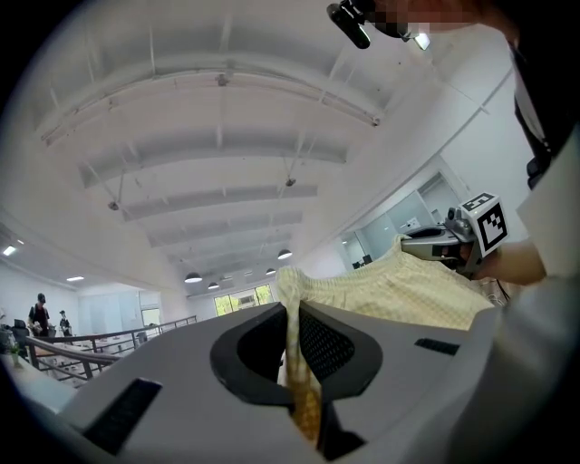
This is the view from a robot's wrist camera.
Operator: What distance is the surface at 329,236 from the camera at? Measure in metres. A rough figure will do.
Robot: Around 4.62 m.
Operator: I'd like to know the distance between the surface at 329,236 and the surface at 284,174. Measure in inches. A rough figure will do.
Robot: Around 101 in.
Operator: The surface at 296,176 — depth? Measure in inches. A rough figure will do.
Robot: Around 142 in.
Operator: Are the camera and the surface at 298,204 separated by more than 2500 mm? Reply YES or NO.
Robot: YES.
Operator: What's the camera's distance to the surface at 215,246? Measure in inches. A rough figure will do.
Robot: Around 203 in.
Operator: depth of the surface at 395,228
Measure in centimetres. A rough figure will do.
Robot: Around 419 cm.
